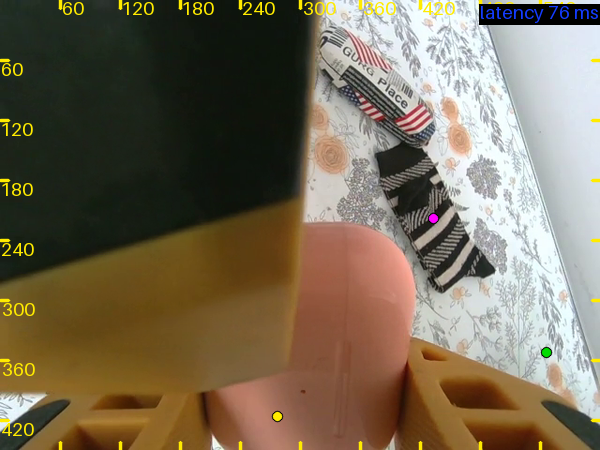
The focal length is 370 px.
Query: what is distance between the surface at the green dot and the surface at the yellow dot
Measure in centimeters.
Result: 51.7 cm
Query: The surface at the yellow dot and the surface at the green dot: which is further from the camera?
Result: the surface at the green dot
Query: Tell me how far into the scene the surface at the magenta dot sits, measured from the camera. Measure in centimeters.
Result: 40.5 cm
